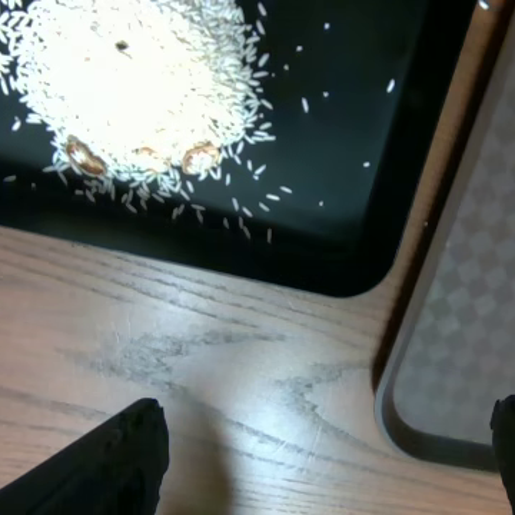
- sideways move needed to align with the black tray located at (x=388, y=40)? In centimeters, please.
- right 3.1 centimeters
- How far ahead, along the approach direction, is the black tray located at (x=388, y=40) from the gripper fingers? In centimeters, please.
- 18.3 centimeters
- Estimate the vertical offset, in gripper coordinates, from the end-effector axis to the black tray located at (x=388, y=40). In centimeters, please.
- up 6.8 centimeters
